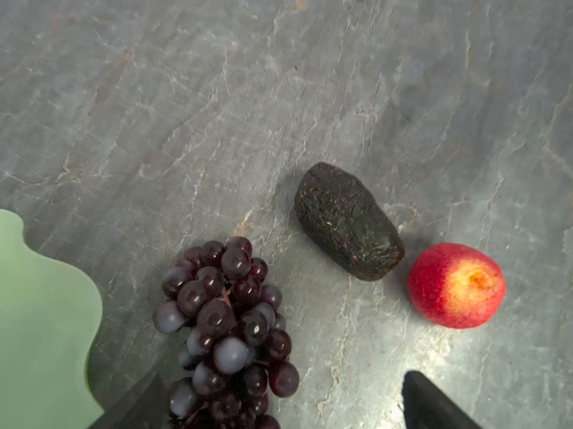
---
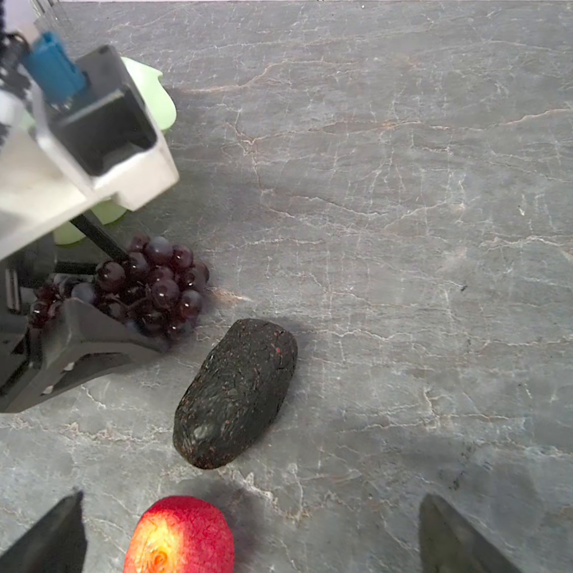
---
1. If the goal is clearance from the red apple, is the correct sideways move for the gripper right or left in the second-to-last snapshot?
left
